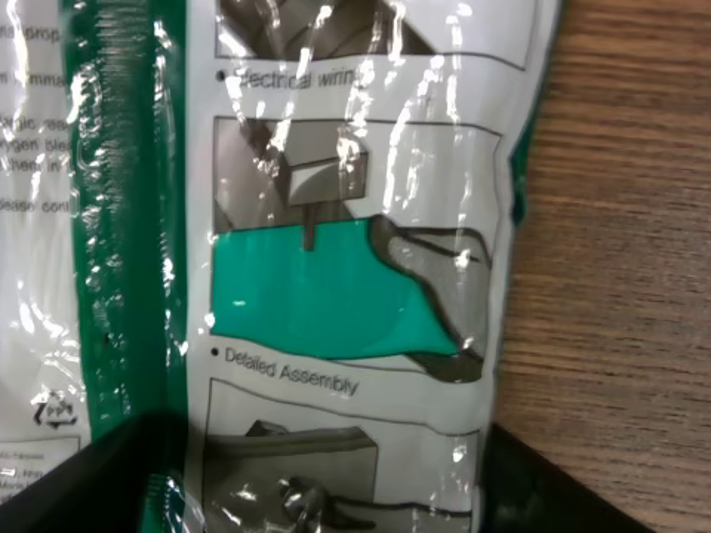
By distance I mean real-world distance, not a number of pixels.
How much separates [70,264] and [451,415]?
73mm

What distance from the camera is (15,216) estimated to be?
0.279 ft

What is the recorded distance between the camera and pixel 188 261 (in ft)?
0.253

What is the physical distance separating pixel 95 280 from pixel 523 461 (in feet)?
0.257

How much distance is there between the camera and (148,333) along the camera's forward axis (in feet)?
0.264

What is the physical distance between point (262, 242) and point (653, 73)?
7.2 cm

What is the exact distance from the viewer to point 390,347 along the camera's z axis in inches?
3.02

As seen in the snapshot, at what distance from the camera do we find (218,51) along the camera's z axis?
0.074 metres

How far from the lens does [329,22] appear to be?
75mm

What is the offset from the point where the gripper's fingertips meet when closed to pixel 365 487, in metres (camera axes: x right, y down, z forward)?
(0.011, 0.002, -0.014)

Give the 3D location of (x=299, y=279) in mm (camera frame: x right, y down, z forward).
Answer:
(-9, 2, 75)

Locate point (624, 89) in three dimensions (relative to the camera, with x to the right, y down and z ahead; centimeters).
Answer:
(4.6, -3.0, 8.7)

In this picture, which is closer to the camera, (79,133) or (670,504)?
(79,133)

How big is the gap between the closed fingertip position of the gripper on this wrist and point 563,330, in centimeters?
5.4

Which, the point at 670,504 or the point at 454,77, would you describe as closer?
the point at 454,77

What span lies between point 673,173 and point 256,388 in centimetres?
8.1

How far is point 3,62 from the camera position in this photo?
80mm

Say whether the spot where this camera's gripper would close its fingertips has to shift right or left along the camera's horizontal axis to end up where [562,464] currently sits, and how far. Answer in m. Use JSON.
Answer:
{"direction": "right", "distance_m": 0.051}

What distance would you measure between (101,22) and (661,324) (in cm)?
11.5

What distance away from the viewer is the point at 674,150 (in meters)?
0.089

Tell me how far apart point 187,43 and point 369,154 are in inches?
1.36

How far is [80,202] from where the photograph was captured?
0.083 m

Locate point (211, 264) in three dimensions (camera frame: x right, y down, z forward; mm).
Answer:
(-24, 0, 76)
